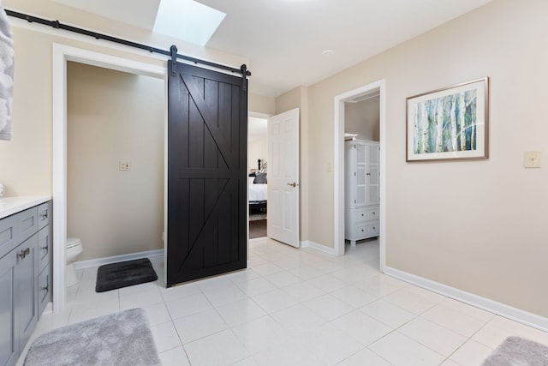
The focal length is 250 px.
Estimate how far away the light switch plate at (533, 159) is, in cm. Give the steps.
Edge pixels: (523, 160), (541, 160)
True span ≈ 13.0 cm
Span in the image = 541 - 523 = 18 px
Depth = focal length · true span / span in the image = 250 · 13.0 / 18 = 180.6 cm
